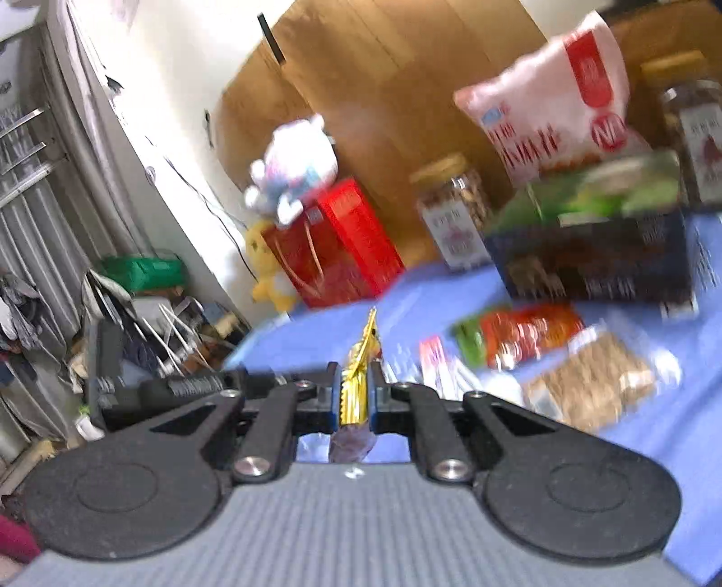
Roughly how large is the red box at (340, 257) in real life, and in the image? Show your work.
Real size ≈ 18.7 cm
Edges: (307, 205), (366, 298)
Apparent size = sqrt((366 - 307)^2 + (298 - 205)^2) = 110 px
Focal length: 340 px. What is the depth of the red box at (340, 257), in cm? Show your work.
Distance from the camera = focal length * real size / apparent size = 340 * 18.7 / 110 = 57.8 cm
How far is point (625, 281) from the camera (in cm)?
20.2
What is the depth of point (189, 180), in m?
0.88
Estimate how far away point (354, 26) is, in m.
0.41
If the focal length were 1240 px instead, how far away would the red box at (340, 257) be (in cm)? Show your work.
Distance from the camera = focal length * real size / apparent size = 1240 * 18.7 / 110 = 210.8 cm
